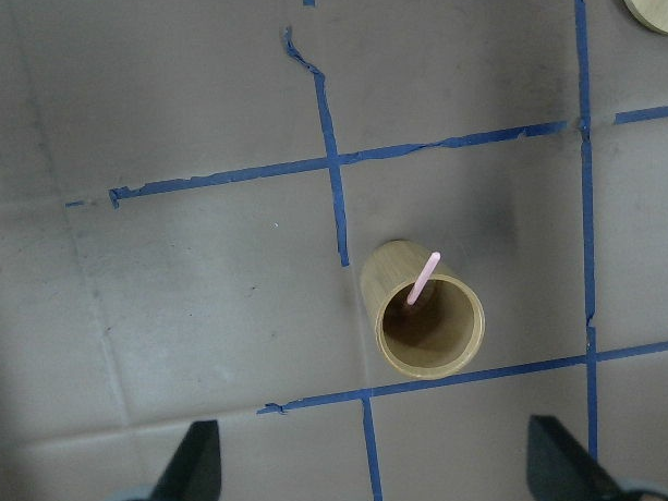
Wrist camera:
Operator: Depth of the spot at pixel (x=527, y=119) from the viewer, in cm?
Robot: 45.8
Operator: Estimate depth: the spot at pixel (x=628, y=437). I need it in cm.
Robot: 54.3
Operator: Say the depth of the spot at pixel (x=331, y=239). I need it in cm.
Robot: 47.9
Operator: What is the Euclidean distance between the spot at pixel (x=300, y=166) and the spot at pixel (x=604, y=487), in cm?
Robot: 38.5
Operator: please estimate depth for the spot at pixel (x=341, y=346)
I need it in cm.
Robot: 50.5
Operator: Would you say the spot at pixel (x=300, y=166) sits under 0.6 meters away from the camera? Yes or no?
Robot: yes
